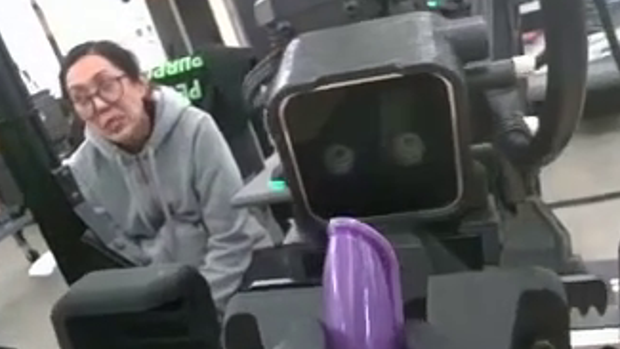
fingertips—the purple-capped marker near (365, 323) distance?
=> The purple-capped marker near (365, 323) is 12 mm away.
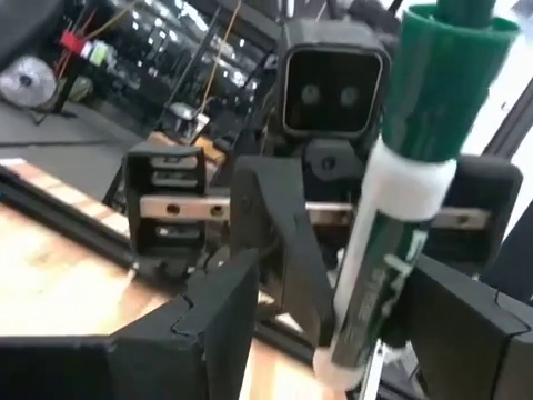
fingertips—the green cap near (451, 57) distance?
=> The green cap near (451, 57) is 69 mm away.
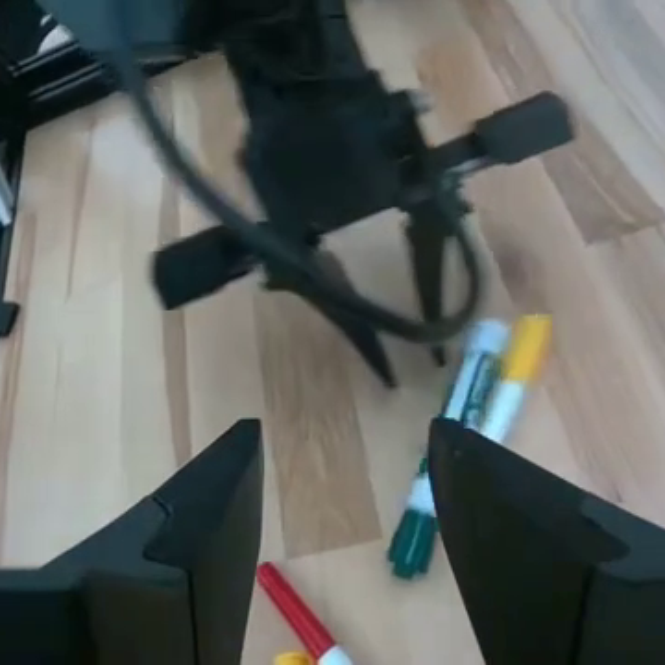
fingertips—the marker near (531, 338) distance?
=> The marker near (531, 338) is 195 mm away.
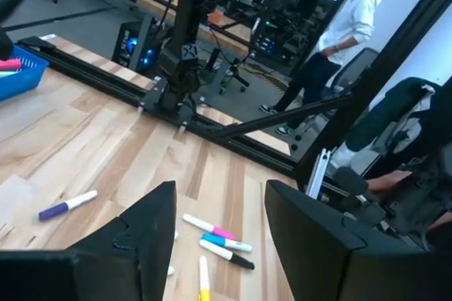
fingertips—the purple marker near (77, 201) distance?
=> The purple marker near (77, 201) is 339 mm away.
